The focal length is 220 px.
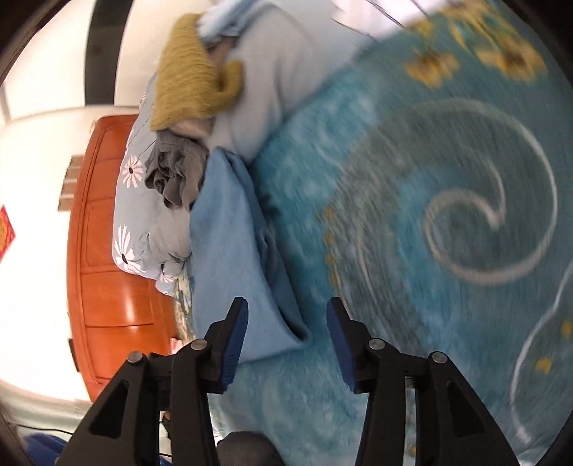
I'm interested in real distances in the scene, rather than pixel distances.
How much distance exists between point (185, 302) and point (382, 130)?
745 millimetres

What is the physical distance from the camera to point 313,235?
159 mm

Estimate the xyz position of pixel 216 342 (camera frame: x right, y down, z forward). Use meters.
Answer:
(-0.027, 0.038, 0.078)

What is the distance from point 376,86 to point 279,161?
10.9cm

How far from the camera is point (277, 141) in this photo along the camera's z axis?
19.1 cm

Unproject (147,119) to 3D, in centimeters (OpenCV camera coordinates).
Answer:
(-59.7, -54.6, 69.2)

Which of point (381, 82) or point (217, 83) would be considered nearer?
point (381, 82)

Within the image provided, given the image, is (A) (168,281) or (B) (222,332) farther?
(A) (168,281)

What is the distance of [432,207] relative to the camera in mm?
90

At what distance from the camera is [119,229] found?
0.716 meters

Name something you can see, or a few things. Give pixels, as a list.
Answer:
- blue cloth (233,258)

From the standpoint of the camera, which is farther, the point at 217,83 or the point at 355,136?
the point at 217,83

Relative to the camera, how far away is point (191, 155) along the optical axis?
274 millimetres

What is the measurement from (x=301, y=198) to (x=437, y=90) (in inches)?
4.88

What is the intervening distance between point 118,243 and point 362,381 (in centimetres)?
97.9

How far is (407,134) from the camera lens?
9.2cm

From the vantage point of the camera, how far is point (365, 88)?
107 mm

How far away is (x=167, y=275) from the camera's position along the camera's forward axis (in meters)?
0.713
